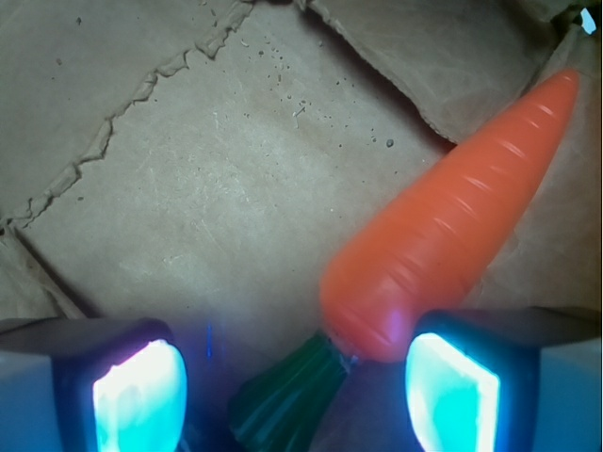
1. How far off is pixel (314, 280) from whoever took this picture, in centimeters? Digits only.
8.6
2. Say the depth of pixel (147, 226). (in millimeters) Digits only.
84
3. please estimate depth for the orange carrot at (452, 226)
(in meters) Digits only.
0.069
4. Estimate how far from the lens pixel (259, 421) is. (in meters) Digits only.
0.070
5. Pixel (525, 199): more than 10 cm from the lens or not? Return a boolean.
false
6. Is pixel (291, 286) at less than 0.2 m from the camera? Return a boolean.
true
